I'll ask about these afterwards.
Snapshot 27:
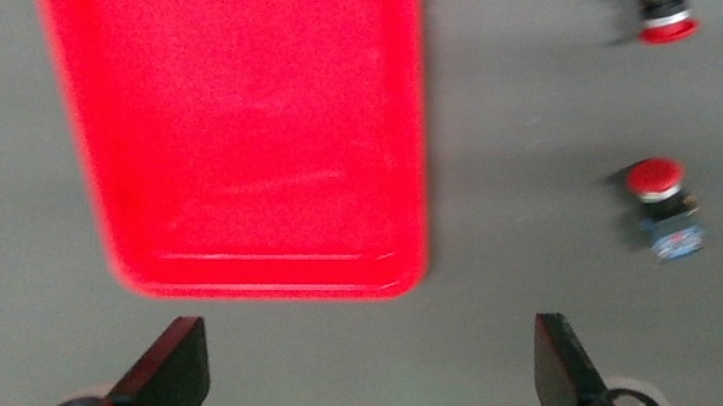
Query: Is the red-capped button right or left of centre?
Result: right
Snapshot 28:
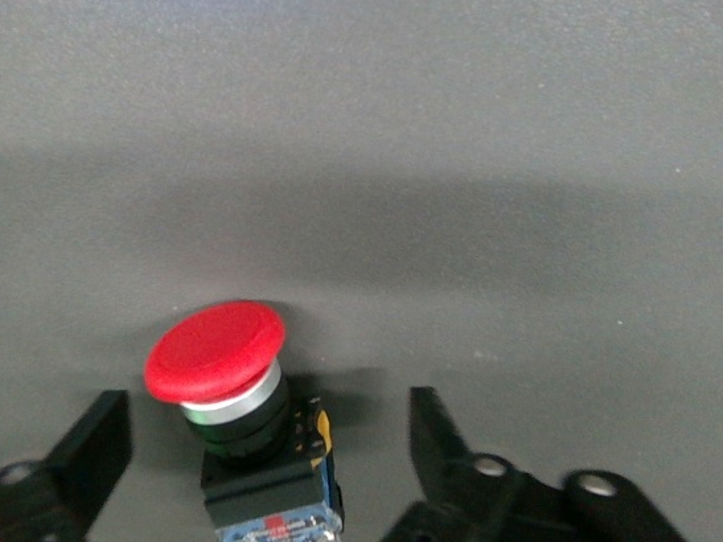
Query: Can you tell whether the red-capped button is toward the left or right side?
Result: left
